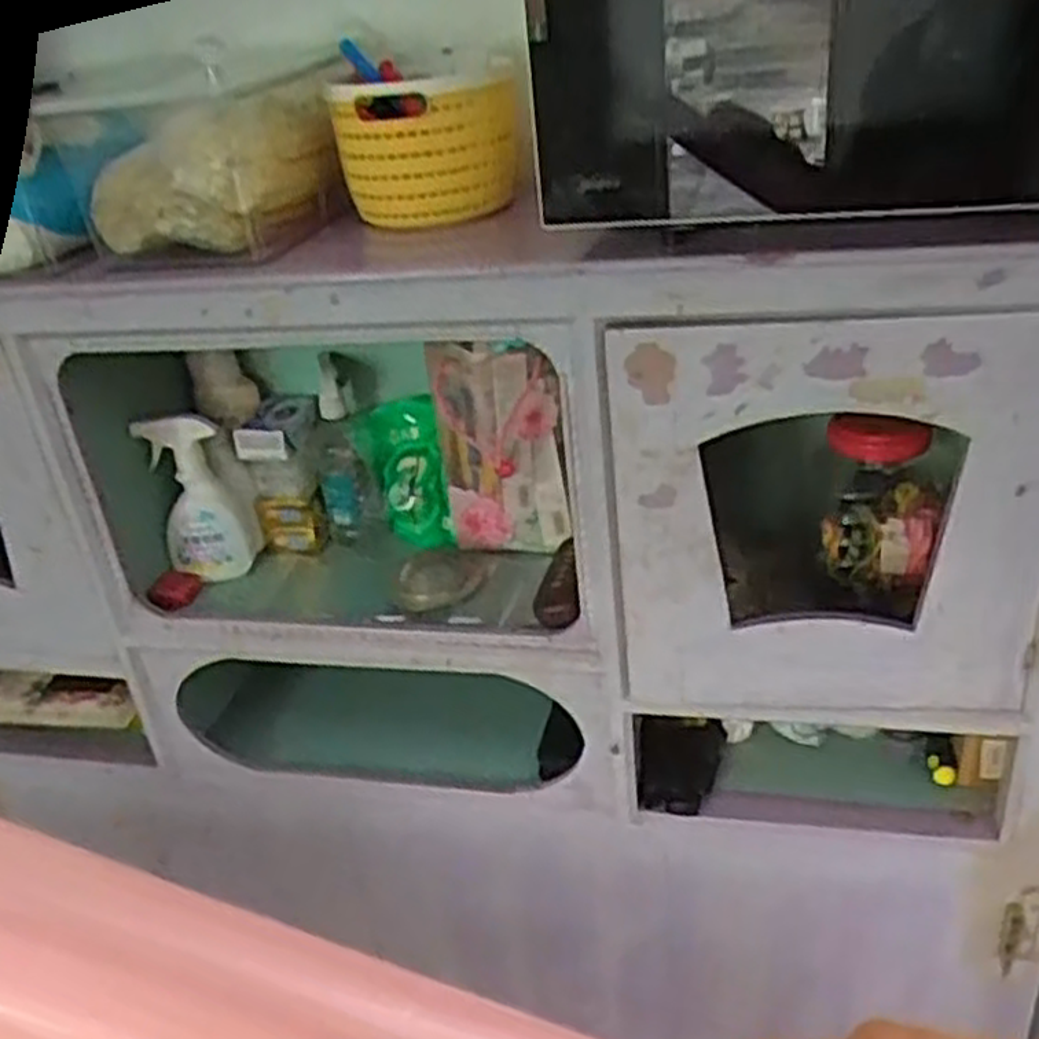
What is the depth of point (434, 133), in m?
0.836
